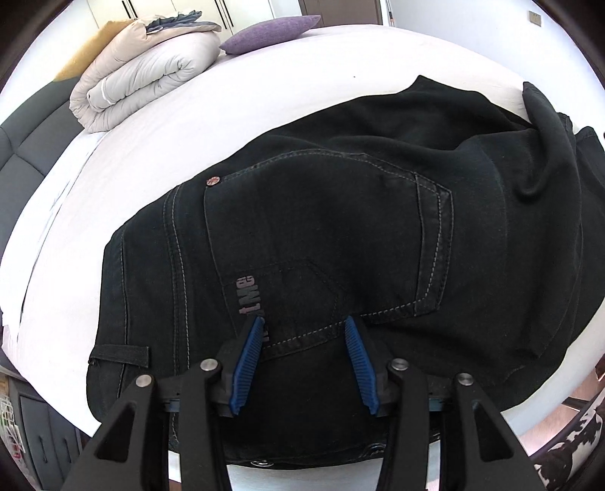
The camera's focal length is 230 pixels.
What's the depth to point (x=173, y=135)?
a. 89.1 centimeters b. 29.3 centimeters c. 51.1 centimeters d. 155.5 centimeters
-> b
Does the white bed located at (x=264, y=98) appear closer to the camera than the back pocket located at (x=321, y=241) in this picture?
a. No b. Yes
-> a
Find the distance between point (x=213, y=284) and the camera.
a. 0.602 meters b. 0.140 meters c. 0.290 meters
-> b
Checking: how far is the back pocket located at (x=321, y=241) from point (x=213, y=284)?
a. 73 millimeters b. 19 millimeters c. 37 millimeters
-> a
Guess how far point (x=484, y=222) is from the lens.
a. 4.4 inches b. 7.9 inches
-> a
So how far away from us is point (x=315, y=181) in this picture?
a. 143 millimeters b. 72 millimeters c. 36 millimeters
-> a
